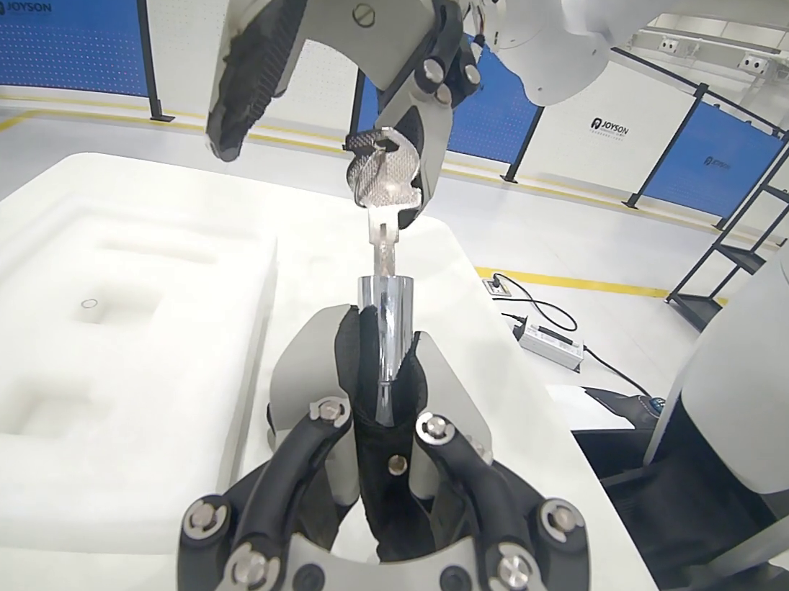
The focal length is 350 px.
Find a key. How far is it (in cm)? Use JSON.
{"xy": [382, 177], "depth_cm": 11.6}
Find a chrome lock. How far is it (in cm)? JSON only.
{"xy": [385, 307], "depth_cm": 10.9}
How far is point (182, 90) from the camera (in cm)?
237.1
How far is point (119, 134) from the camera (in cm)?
209.2
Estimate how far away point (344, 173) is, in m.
2.37
